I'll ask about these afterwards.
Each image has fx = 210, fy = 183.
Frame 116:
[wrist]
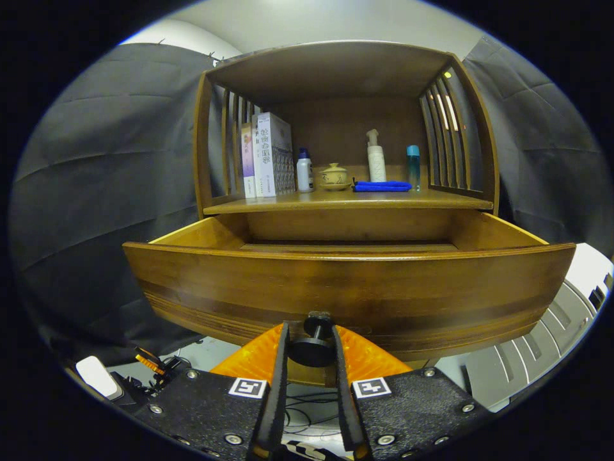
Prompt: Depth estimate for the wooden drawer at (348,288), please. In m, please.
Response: 0.143 metres.

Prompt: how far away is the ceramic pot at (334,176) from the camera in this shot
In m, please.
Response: 0.515 metres.

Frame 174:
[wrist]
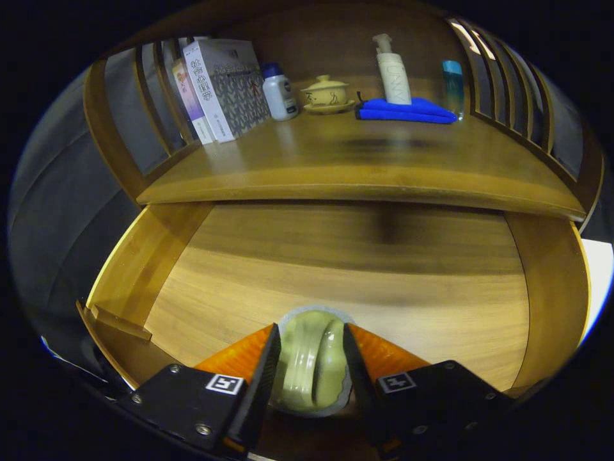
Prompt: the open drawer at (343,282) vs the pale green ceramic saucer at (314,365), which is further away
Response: The open drawer.

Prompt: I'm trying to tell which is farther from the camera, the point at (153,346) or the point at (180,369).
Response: The point at (153,346).

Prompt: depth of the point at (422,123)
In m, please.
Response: 0.211 metres.

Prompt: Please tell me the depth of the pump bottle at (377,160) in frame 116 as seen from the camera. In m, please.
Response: 0.517 metres.

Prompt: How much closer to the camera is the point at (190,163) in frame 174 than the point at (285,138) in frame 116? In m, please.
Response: 0.293 metres.

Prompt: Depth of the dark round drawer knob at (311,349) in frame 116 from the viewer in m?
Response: 0.113 metres.

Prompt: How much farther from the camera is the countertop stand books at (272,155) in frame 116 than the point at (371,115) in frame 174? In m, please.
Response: 0.234 metres.

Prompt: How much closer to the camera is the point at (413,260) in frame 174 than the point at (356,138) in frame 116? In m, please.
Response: 0.382 metres.

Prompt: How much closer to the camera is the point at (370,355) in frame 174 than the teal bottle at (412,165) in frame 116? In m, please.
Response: 0.404 metres.

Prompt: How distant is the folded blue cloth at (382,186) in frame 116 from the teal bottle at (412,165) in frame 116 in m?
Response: 0.141 metres.

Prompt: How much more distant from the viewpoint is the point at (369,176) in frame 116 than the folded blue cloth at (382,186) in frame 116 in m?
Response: 0.152 metres.

